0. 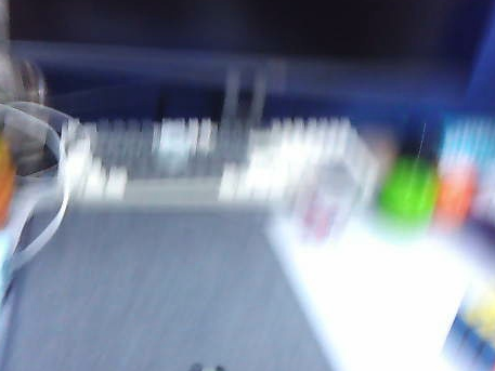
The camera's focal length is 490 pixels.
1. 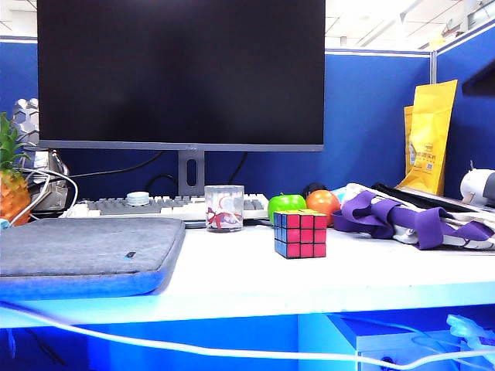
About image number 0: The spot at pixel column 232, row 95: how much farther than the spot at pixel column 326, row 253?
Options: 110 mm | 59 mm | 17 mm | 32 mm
110 mm
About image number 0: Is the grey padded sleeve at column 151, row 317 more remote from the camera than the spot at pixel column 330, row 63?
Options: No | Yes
No
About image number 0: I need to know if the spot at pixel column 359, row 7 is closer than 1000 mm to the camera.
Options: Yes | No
Yes
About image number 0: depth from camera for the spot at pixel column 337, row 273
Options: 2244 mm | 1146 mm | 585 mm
585 mm
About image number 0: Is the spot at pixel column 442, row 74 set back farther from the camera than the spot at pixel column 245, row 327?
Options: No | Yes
Yes
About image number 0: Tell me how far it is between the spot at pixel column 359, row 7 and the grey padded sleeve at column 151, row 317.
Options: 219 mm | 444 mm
444 mm
